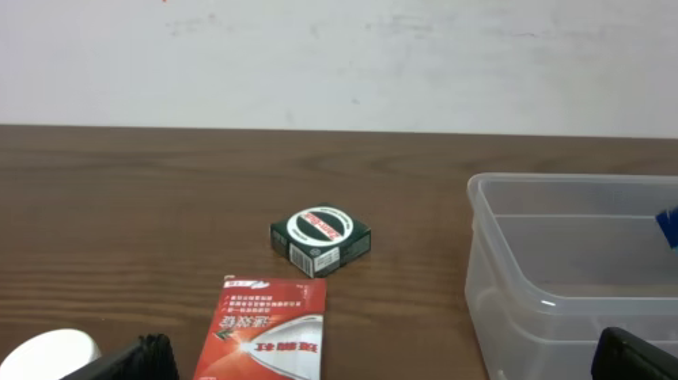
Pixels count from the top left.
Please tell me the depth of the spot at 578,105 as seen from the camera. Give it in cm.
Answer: 59.4
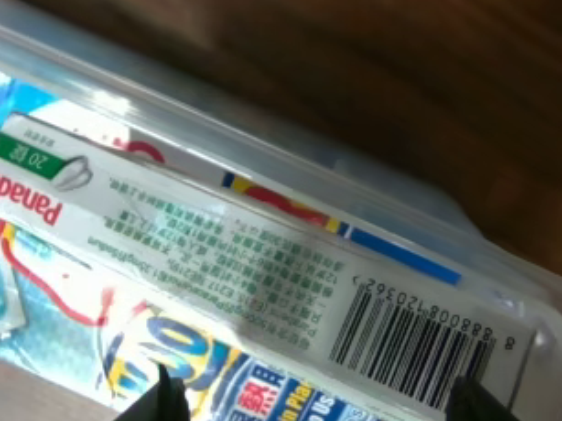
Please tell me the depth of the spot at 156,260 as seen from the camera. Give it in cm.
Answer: 13.1
